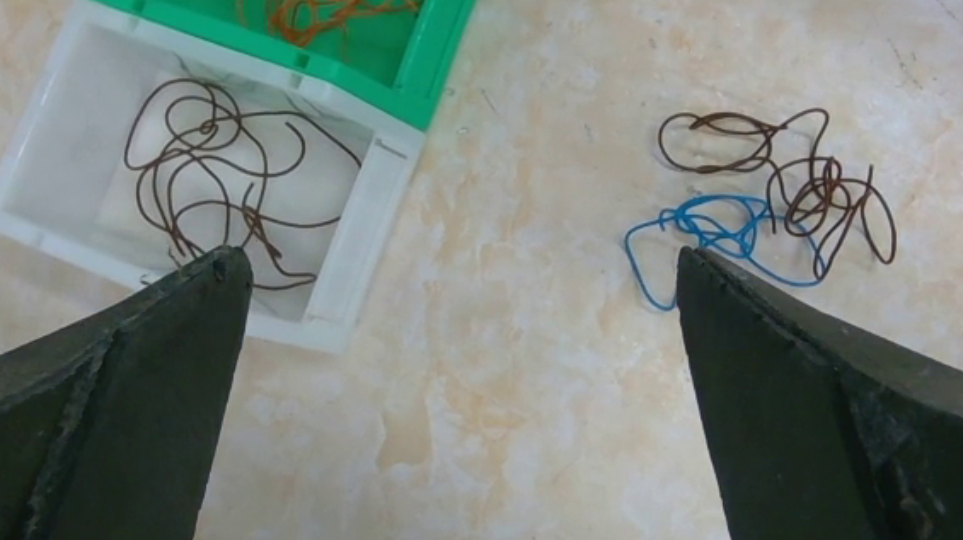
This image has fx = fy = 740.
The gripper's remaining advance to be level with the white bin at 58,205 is 15.3 centimeters.
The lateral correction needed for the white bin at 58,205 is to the left.
